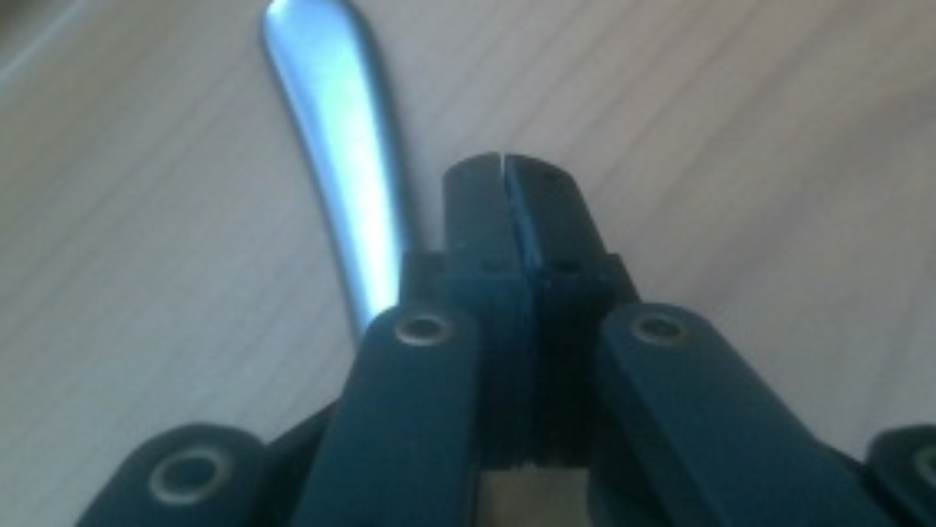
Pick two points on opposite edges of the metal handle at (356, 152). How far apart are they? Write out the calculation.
True size: about 1.5 cm
Edge pixels: (310, 167), (398, 139)
Apparent size = sqrt((398 - 310)^2 + (167 - 139)^2) = 92 px
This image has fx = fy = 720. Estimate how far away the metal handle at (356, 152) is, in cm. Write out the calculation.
Distance = focal length * true size / apparent size = 720 * 1.5 / 92 = 11.7 cm
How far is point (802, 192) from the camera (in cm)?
11.7
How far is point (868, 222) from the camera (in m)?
0.12
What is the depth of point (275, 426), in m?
0.11
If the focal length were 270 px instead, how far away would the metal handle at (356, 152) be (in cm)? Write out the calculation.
Distance = focal length * true size / apparent size = 270 * 1.5 / 92 = 4.4 cm
